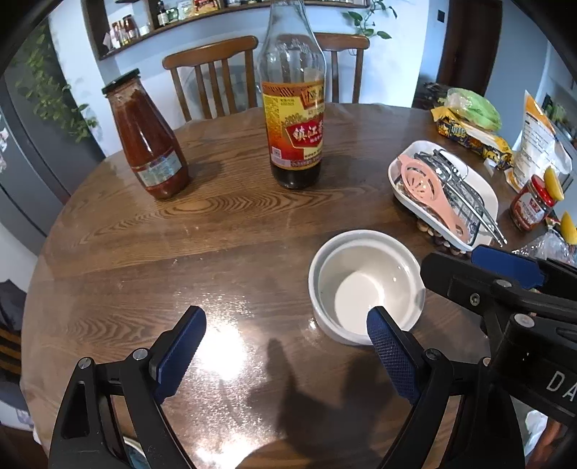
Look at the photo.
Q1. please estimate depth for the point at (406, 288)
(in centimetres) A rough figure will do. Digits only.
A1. 15

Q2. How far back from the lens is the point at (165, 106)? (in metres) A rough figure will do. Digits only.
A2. 0.94

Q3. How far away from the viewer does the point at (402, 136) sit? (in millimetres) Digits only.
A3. 333

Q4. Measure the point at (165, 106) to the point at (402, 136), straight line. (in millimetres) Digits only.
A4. 1237

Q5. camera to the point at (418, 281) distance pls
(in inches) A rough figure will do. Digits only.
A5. 5

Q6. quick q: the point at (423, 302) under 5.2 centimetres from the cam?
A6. no

